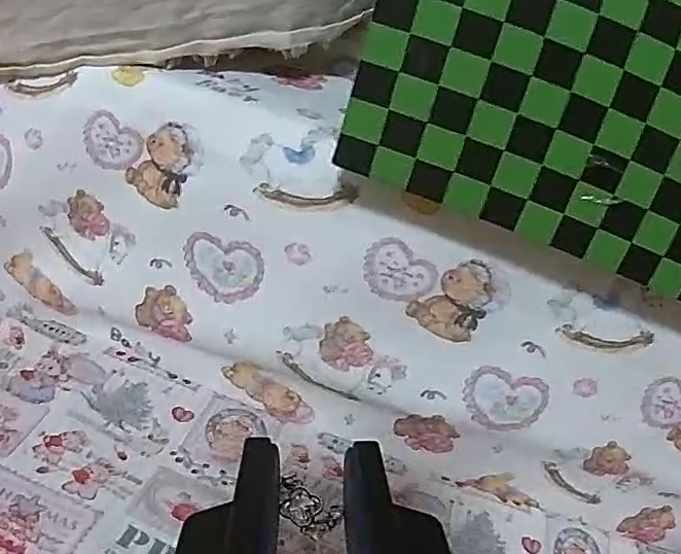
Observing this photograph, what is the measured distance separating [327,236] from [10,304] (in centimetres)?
18.7

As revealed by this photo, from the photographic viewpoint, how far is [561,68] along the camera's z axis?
179 millimetres

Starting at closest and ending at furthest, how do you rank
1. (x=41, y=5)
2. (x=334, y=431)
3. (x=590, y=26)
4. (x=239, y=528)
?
(x=239, y=528) < (x=590, y=26) < (x=41, y=5) < (x=334, y=431)

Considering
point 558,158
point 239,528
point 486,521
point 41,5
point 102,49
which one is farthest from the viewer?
point 486,521

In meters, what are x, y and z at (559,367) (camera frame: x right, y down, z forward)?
(0.091, 0.037, 0.250)

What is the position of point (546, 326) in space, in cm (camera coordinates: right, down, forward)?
(8.3, 2.0, 24.4)

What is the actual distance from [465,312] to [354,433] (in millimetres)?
90

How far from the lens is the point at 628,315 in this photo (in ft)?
0.766

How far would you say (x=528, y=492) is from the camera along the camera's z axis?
293mm

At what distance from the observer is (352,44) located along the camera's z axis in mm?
278

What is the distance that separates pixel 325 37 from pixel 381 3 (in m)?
0.091

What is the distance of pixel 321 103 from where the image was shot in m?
0.258

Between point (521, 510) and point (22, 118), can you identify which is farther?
point (521, 510)

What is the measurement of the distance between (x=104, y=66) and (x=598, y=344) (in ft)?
0.782

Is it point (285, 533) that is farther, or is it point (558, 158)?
point (285, 533)

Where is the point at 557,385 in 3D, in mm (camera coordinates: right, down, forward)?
(92, 45, 254)

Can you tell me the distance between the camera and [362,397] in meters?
0.279

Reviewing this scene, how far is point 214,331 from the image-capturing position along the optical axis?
28.2cm

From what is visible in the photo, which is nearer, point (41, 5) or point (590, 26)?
point (590, 26)

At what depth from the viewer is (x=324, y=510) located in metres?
0.257

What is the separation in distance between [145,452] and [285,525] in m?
0.069

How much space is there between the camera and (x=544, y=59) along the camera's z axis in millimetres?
179

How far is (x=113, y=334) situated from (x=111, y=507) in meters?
0.101
